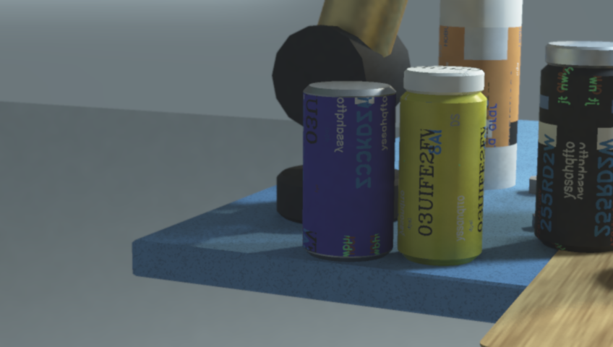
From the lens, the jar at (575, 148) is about 84.3 cm away.
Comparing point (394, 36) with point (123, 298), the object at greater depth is point (123, 298).
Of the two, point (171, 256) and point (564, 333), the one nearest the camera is point (564, 333).
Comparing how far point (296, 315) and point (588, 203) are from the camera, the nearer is point (588, 203).
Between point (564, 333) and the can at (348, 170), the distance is 21.0 cm.
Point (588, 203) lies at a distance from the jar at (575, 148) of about 4.1 cm.
